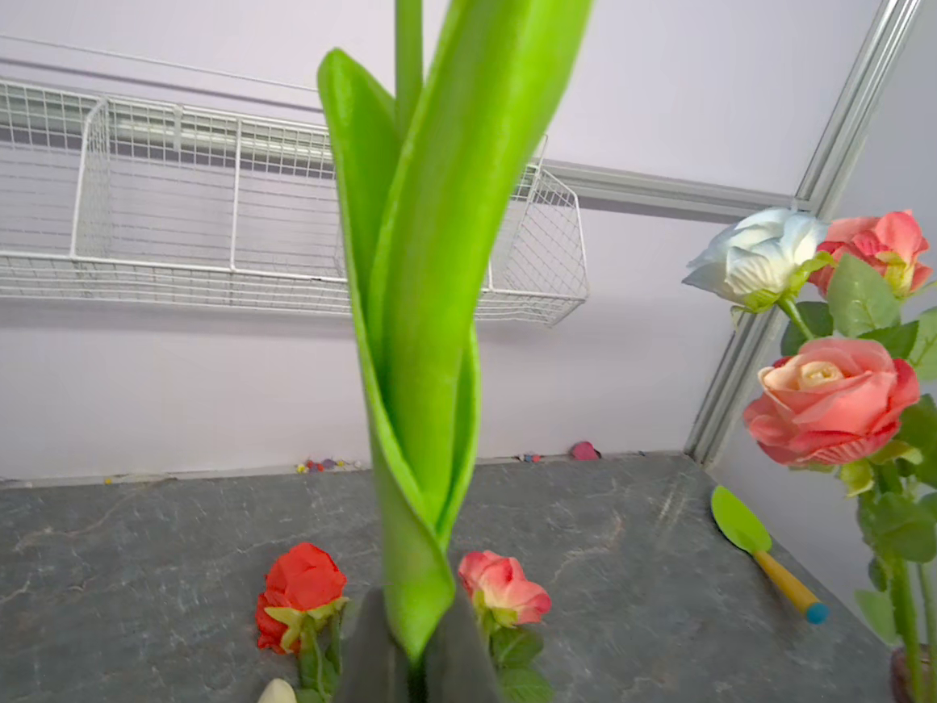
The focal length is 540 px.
Q1. how far is the thin green stem seen at (934, 654) off the gripper centerline, left or right?
A1. 30.5 centimeters right, more or less.

Q2. sideways offset the pinkish-red bloom seen at (832, 403) vs gripper
A2. About 21.8 centimeters right, I think.

Q3. Which way, up or down in its own camera frame, should the end effector shift to point directly at the thin green stem seen at (934, 654)?
A3. Nudge it down.

Q4. How far are you from the red rose seen at (305, 581)? Measure from the fingertips.
A4. About 43.6 centimeters straight-line.

Q5. How far ahead of the fingertips is the thin green stem seen at (934, 654), measured along the gripper's pointing direction?
A5. Close to 13.0 centimeters.

